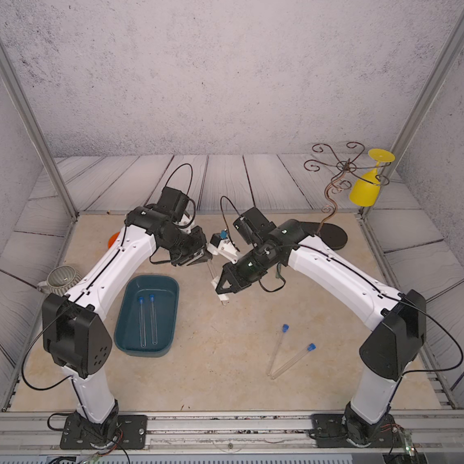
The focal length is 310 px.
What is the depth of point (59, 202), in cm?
119.1
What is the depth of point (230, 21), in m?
0.785
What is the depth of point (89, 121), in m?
0.981
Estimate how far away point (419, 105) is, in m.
0.923
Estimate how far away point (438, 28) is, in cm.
79.5
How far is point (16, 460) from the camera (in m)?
0.709
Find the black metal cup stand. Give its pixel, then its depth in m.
(345, 171), 0.923 m
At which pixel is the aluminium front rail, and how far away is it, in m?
(436, 437), 0.738 m
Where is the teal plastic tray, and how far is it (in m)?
(147, 317), 0.937 m
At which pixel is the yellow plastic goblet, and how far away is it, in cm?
(364, 191), 99.2 cm
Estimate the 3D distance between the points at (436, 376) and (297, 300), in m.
0.410
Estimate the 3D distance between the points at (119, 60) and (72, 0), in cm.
16.1
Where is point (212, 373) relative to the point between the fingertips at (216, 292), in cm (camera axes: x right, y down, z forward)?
-0.7, 23.3, 7.1
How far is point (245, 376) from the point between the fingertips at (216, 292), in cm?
26.1
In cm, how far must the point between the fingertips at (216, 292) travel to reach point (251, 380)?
27.2
